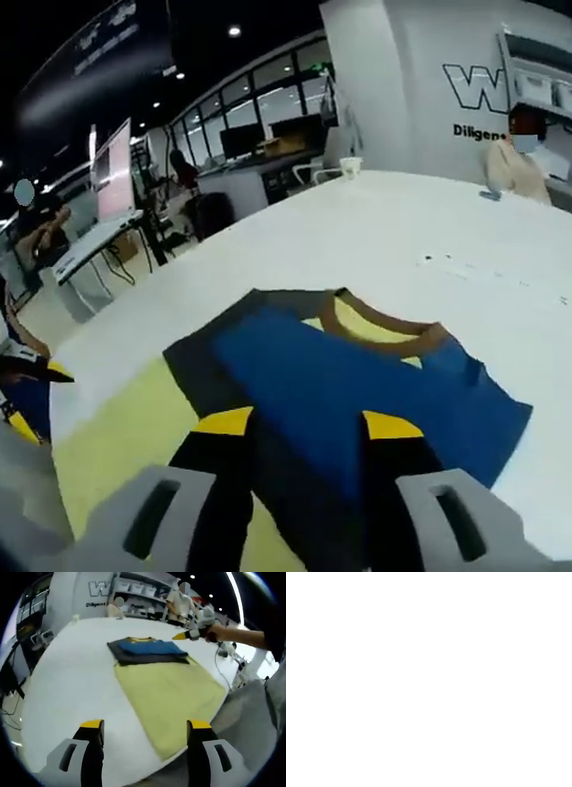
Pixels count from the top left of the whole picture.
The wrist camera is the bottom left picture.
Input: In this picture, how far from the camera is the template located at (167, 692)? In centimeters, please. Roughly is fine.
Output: 22
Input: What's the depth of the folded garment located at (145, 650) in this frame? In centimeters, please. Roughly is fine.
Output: 34
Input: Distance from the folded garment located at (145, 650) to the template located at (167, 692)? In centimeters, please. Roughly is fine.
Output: 19
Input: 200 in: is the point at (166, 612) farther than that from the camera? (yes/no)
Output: no
